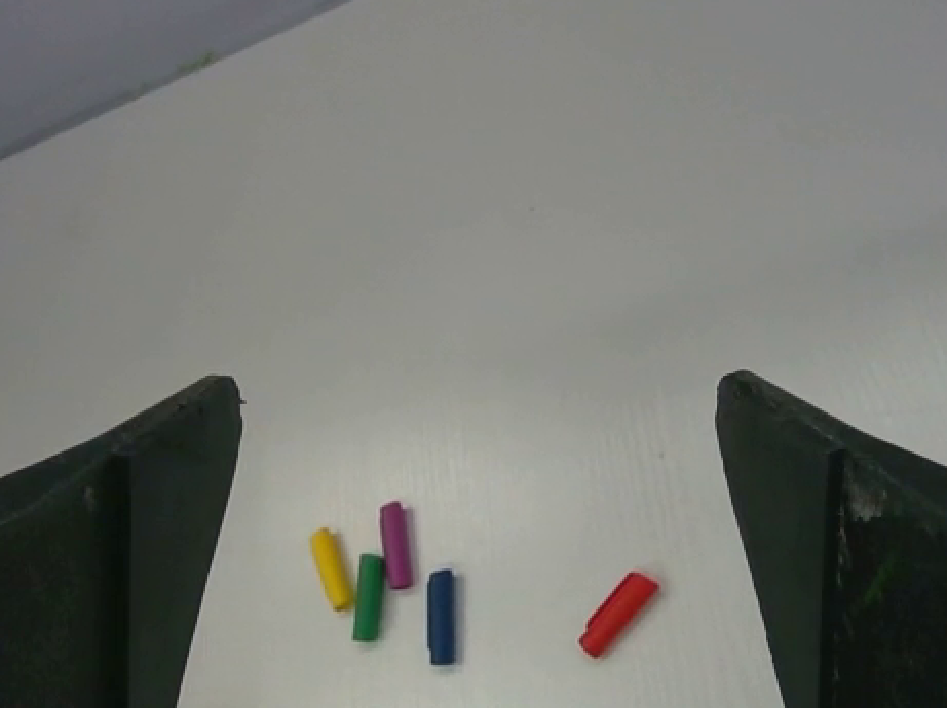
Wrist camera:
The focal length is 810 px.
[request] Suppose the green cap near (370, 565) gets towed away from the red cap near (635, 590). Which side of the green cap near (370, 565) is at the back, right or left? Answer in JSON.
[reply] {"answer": "right"}
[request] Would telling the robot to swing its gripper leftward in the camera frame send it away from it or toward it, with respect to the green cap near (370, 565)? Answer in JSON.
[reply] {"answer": "toward it"}
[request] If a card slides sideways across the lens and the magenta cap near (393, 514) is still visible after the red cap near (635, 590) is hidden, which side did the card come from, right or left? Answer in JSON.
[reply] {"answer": "right"}
